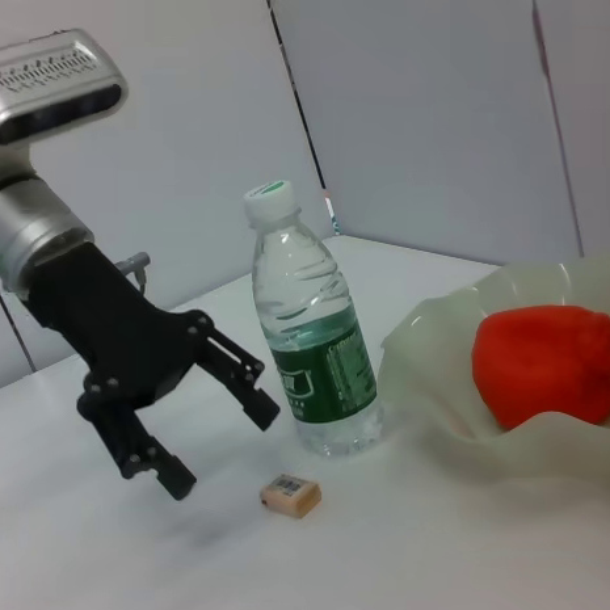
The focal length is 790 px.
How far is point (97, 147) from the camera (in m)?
0.870
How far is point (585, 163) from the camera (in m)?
0.580
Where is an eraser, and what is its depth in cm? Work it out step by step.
Pixel: (290, 495)
Edge pixels: (262, 489), (318, 503)
Size in pixels = √((318 − 262)² + (503 − 489)²) = 58 px
Real size ≈ 3.5 cm
Depth = focal length × real size ÷ size in pixels = 790 × 3.5 ÷ 58 = 47.7 cm
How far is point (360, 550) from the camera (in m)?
0.427
